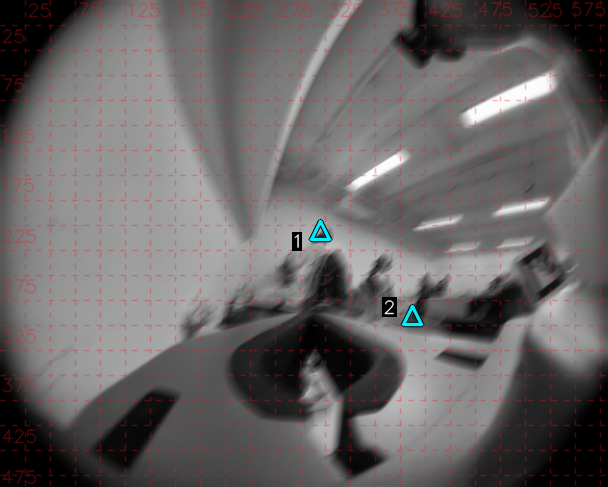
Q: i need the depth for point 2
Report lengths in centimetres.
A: Somewhere near 351.6 cm.
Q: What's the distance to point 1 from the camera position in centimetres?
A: Looks like 354.6 cm.
